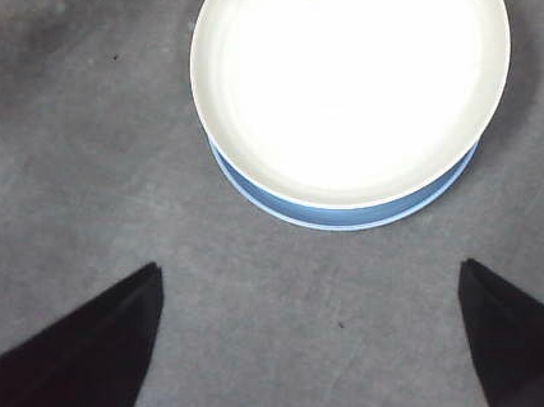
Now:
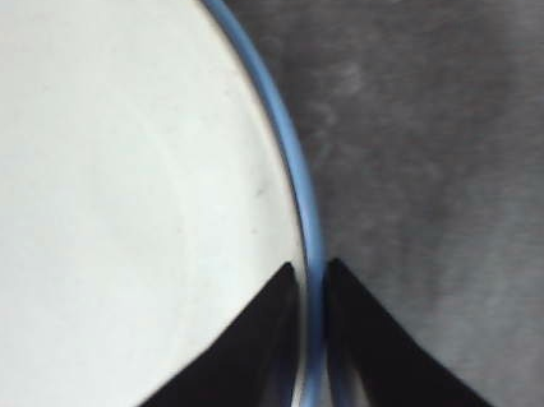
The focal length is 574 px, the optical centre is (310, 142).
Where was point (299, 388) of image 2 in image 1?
moved
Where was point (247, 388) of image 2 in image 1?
on the gripper
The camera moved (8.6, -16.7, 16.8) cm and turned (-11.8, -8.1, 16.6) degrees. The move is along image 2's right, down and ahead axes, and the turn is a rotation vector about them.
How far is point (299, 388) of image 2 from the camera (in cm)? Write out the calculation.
Match in image 1: it moved, so can't triangulate
Estimated depth ≈ 11.2 cm
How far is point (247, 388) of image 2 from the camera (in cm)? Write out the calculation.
Match in image 1: it moves with the camera, so can't triangulate
Estimated depth ≈ 7.6 cm
